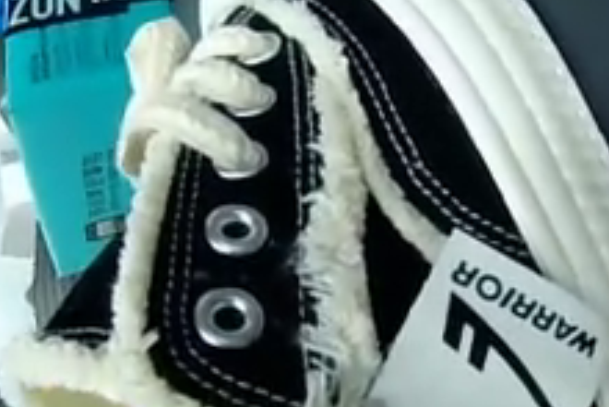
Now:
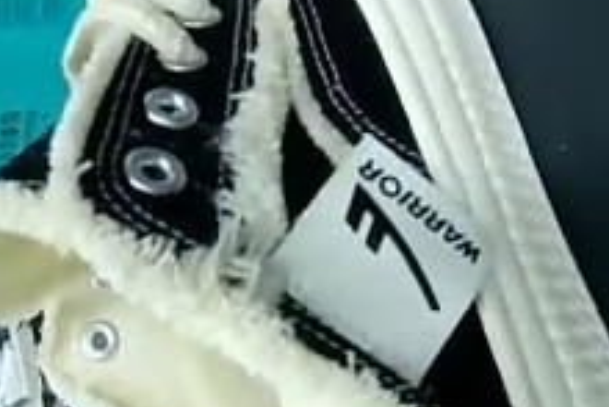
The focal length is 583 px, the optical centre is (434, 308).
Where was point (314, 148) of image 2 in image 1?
[402, 242]
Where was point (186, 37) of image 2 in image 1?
[241, 133]
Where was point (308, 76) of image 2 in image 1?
[383, 155]
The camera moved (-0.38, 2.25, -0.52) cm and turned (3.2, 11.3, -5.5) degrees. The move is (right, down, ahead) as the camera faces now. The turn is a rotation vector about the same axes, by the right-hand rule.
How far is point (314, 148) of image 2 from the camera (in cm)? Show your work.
Same point in image 1: (402, 242)
Lens distortion: too large to triangulate
Depth ~ 11.1 cm
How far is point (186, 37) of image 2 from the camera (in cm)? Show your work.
Same point in image 1: (241, 133)
Lens distortion: too large to triangulate
Depth ~ 10.9 cm
